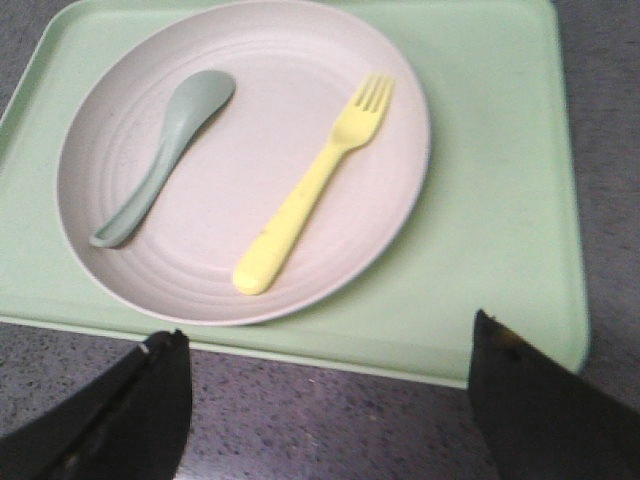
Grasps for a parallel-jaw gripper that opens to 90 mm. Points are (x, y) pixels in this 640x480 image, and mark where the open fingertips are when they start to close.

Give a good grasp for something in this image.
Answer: [[364, 331], [392, 420]]

